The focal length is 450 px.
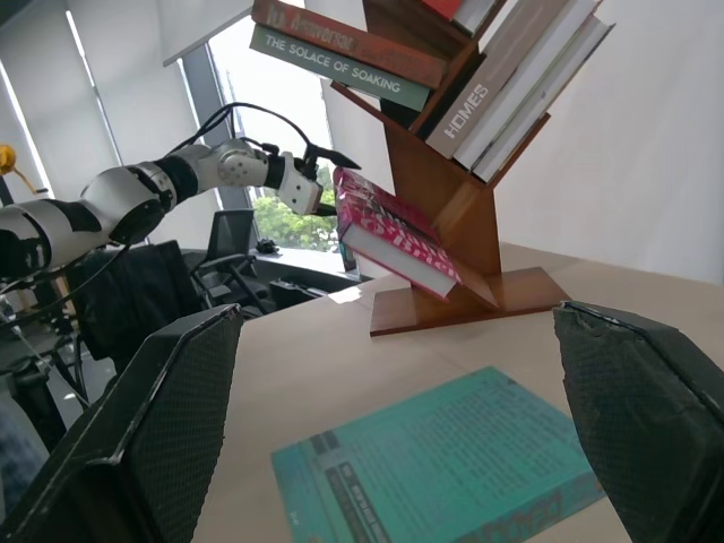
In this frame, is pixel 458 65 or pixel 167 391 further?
pixel 458 65

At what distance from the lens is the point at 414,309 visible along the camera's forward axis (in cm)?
67.5

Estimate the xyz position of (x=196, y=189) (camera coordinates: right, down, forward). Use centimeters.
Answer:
(-19.5, -10.5, 55.2)

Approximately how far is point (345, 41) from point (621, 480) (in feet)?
1.761

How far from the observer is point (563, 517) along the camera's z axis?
0.300 metres

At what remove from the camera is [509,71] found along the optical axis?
52.5 cm

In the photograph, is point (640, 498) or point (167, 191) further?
point (167, 191)

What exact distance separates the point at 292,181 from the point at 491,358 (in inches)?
13.42

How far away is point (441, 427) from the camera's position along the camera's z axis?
0.385m

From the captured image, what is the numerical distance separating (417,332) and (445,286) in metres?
0.123

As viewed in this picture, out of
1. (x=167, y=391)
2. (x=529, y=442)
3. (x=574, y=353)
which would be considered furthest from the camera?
(x=529, y=442)

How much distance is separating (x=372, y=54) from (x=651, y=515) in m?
0.539

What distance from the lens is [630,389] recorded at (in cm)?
7.3

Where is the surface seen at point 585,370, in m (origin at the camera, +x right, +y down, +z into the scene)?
(0.046, 0.019, 0.088)

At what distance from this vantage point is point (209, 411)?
0.080m

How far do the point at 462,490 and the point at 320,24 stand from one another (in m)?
0.494

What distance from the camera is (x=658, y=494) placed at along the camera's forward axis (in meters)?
0.066

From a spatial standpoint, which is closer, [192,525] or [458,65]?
[192,525]

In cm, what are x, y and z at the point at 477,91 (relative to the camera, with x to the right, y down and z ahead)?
(14.9, -22.1, 53.6)

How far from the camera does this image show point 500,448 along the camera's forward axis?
0.343m

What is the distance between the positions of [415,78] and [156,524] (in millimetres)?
550

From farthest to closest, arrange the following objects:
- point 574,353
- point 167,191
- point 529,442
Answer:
point 167,191 → point 529,442 → point 574,353

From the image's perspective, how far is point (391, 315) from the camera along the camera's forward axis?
0.676 meters
